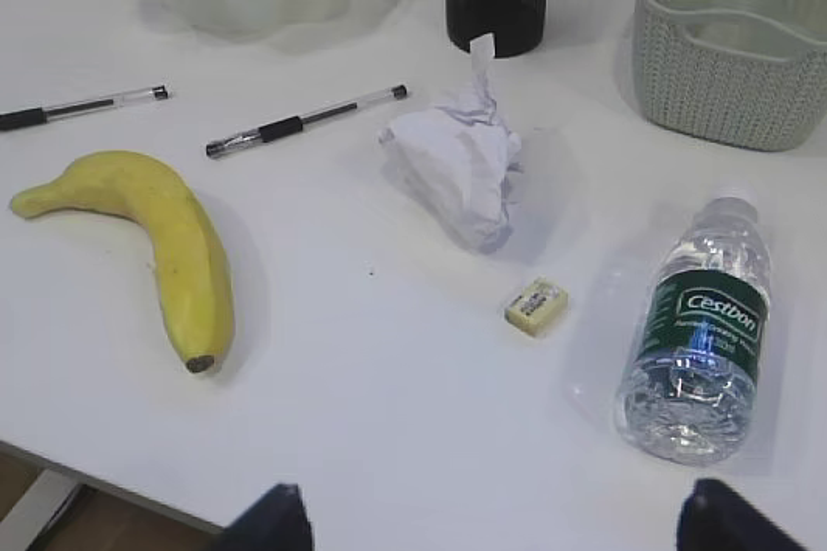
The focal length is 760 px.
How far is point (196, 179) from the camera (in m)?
0.51
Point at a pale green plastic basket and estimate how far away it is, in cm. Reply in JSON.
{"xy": [747, 73], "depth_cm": 48.4}
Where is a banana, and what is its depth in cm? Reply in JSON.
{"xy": [115, 182], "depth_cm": 45.4}
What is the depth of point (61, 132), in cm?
53.5
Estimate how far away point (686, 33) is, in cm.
47.9
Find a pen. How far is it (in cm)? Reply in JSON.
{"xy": [295, 124], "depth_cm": 53.7}
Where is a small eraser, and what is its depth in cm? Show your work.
Position in the image: (543, 301)
Edges: (518, 328), (556, 287)
Size in pixels = sqrt((556 - 518)^2 + (328 - 287)^2) = 56 px
True size: about 3.4 cm
Distance from the camera = focal length * true size / size in pixels = 760 * 3.4 / 56 = 46.1 cm
